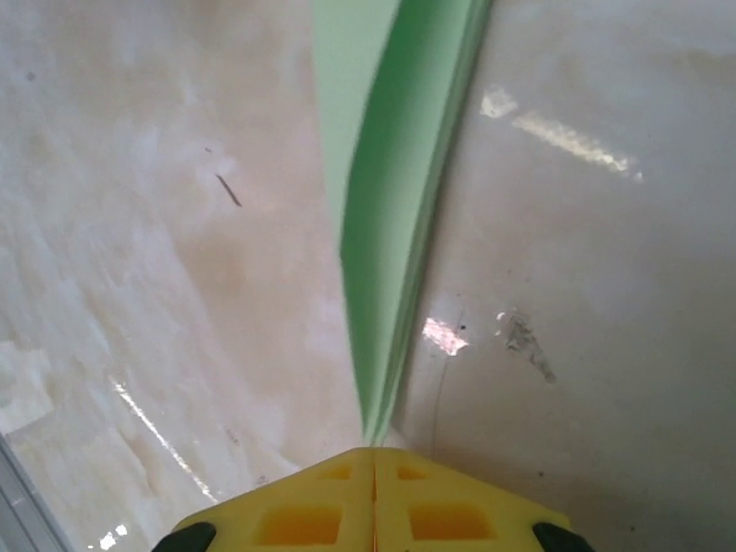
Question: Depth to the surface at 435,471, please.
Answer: 3.1 in or so.

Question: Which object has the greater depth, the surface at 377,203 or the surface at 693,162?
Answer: I'd go with the surface at 377,203.

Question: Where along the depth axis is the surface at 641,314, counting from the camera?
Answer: 2.7 in.

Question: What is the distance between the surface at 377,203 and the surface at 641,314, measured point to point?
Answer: That's roughly 1.8 in.

